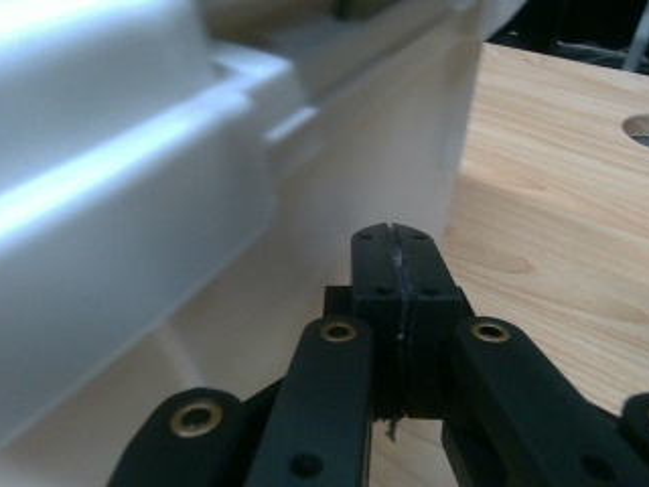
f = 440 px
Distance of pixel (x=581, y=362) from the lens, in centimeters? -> 16.5 cm
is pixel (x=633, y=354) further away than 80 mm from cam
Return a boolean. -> True
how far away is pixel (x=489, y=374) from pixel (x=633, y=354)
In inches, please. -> 5.7 in
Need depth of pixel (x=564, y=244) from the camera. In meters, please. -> 0.209 m
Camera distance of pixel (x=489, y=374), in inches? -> 2.4 in
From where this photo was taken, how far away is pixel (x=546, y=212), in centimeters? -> 22.8 cm
